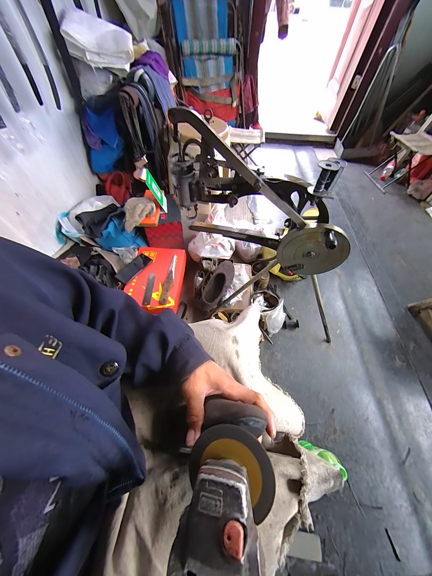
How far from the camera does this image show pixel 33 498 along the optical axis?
0.180 m

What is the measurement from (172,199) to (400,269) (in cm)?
114.2

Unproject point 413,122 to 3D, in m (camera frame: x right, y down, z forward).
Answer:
(1.186, -0.997, 1.156)

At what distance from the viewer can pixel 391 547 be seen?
514 mm

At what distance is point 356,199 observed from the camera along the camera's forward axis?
1180 mm

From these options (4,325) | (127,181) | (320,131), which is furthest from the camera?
(320,131)

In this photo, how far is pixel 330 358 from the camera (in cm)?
76.1

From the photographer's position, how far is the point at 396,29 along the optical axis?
0.935 m

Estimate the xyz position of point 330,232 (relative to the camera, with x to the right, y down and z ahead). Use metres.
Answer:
(0.252, -0.123, 0.425)

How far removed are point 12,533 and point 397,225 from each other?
1.570 m

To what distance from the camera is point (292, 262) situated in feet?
1.724

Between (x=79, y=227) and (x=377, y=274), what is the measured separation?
135.1 cm

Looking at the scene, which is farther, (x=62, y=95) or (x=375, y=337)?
(x=375, y=337)

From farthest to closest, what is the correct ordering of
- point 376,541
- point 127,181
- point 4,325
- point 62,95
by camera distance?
point 127,181 > point 62,95 > point 376,541 > point 4,325

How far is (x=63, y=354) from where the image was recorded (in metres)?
0.212

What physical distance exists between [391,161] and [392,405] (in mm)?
1413

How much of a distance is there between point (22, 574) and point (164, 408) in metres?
0.203

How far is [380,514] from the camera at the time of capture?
0.549m

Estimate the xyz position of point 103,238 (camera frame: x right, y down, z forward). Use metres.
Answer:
(-0.446, -0.197, 0.771)

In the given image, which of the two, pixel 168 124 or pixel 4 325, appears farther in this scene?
pixel 168 124

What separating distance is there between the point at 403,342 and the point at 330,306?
0.291m

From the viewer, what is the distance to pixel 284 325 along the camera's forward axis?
0.816m

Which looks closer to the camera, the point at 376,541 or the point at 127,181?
the point at 376,541
